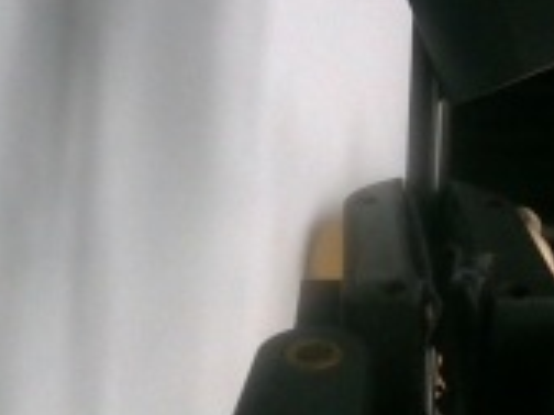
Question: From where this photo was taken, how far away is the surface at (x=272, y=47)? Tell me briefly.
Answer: I'd estimate 0.272 m.

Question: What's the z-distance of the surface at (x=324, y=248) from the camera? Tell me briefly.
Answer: About 0.320 m.

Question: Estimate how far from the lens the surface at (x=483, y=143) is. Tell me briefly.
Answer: About 2.252 m from the camera.

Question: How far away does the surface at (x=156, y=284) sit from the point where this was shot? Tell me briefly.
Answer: That's 0.220 m.

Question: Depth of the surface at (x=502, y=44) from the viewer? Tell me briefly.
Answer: Maybe 0.075 m.

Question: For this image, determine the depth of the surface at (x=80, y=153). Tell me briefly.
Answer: Estimated at 0.189 m.

